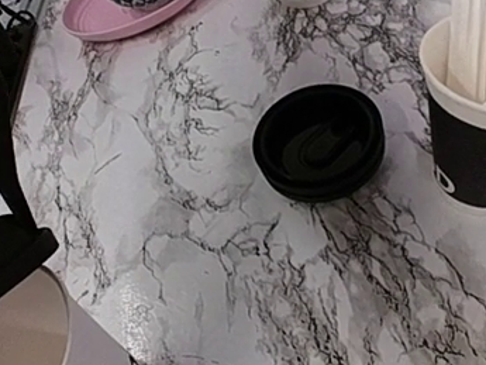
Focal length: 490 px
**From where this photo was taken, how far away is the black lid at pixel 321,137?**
~341 millimetres

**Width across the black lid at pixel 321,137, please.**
~89 millimetres

